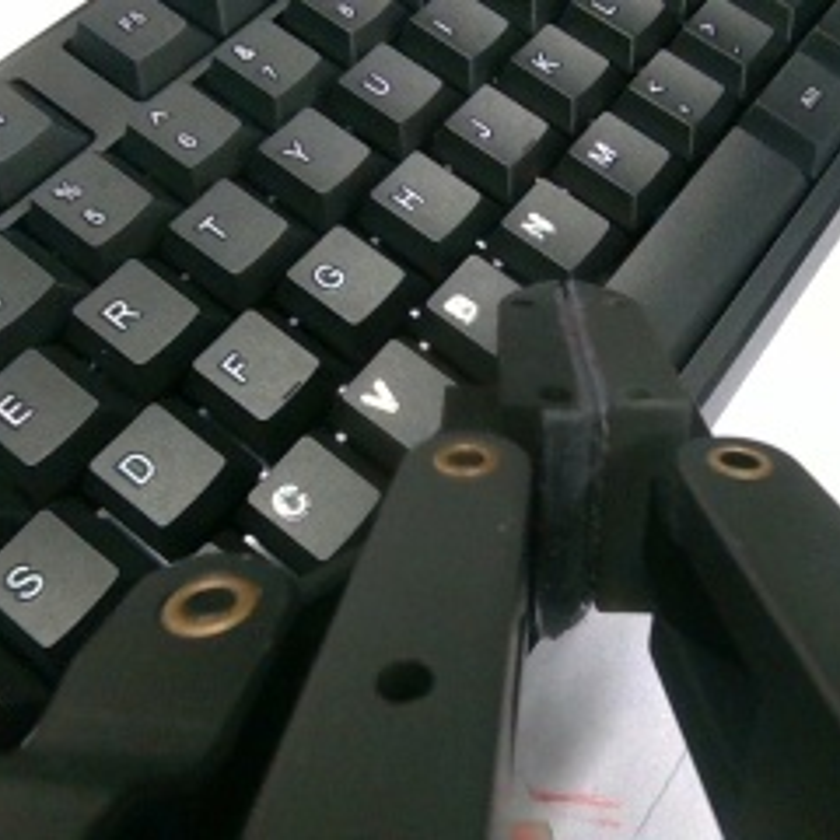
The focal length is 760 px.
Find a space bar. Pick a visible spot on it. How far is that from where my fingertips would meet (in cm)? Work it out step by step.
Where the fingertips would meet: pixel (541, 387), depth ≈ 10.8 cm
Space bar: pixel (719, 239), depth ≈ 12.5 cm
Ahead = object depth − fingertip depth = 12.5 − 10.8 = 1.7 cm
Right of the fingertips ≈ 3.0 cm
Down from the fingertips ≈ -2.5 cm
Total distance = √(ahead² + right² + down²) = √(1.7² + 3.0² + (-2.5)²) = 4.3 cm
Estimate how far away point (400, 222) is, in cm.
11.8
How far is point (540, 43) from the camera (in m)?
0.13
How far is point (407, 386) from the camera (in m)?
0.11
